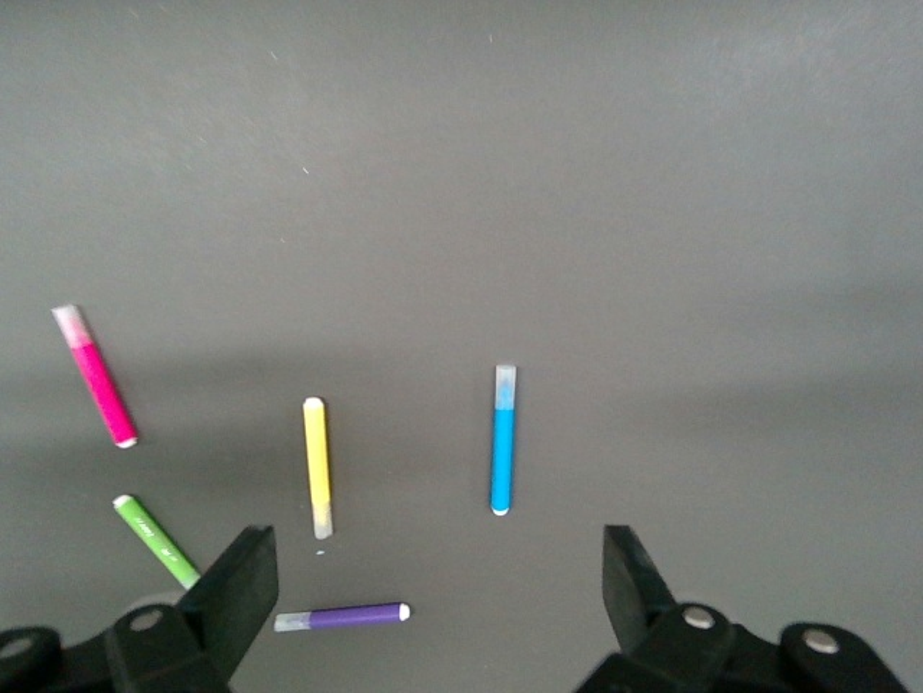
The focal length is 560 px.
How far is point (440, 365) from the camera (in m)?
0.459
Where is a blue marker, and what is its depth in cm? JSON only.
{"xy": [505, 404], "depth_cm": 45.6}
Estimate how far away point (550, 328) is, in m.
0.443
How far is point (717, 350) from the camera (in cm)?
43.6
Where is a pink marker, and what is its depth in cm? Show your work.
Location: (68, 318)
Edges: (63, 306), (130, 447)
Apparent size = √((130 − 63)² + (447 − 306)²) = 156 px
Physical size ≈ 13.3 cm
Depth = focal length × physical size ÷ apparent size = 560 × 13.3 ÷ 156 = 47.7 cm
